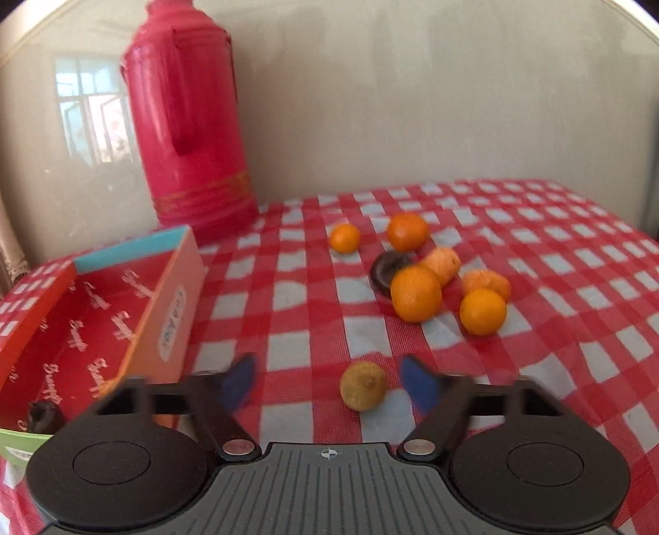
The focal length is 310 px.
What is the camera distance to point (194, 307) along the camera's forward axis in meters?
0.25

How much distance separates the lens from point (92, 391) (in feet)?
0.58

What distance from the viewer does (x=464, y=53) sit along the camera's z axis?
38.5 cm

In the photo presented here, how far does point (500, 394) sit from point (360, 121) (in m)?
0.48

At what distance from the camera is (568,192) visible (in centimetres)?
43.4

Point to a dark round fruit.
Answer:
(386, 268)

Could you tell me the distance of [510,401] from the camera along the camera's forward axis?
2.94 inches

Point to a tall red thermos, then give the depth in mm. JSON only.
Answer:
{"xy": [190, 124], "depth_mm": 287}

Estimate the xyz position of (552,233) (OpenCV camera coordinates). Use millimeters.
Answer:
(278, -64, 308)

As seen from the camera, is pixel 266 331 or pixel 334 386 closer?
pixel 334 386

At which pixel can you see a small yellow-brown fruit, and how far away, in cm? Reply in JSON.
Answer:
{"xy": [363, 386], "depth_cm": 15.4}

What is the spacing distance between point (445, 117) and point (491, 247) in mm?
301

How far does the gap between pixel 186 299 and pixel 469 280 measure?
22.3 cm

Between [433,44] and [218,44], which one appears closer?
[218,44]

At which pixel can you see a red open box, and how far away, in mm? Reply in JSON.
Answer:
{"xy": [103, 313], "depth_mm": 266}

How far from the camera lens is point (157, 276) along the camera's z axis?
0.982 ft

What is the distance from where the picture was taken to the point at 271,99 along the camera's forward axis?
0.42 m

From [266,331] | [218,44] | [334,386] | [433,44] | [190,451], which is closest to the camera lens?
[190,451]

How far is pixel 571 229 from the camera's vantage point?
12.34 inches

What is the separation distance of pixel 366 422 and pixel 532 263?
23.4 cm

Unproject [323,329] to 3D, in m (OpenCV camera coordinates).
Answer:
(-0.005, 0.032, 0.221)
